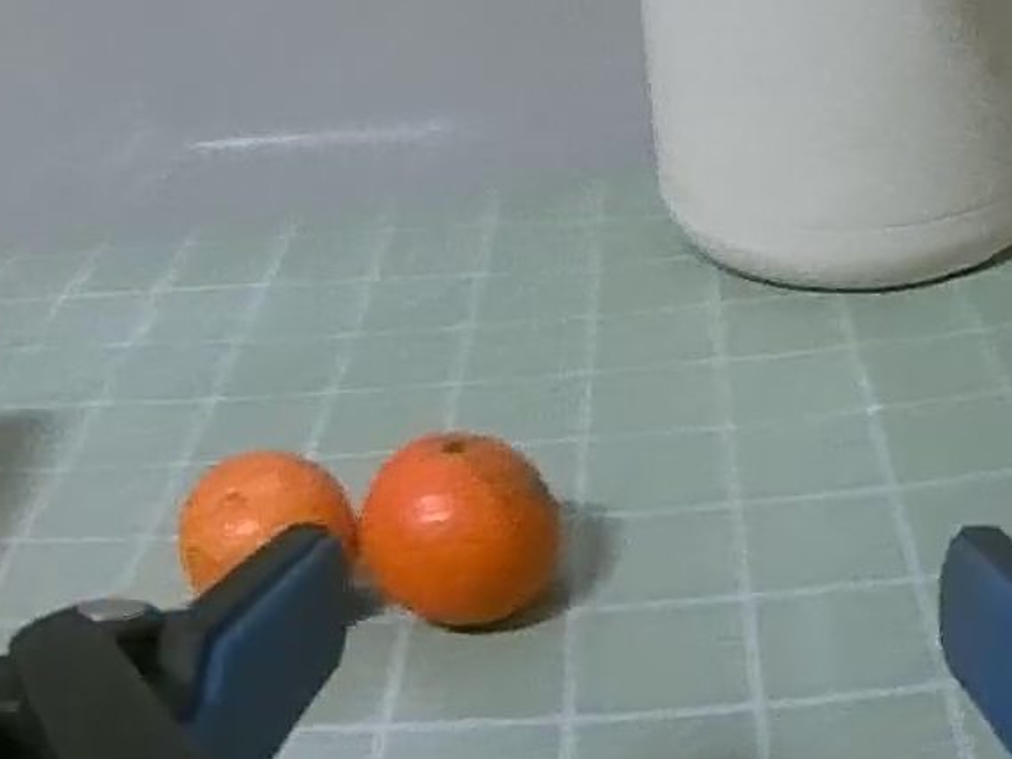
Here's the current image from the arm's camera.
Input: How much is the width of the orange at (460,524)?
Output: Roughly 4.2 centimeters
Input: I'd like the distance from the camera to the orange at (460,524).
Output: Roughly 25.9 centimeters
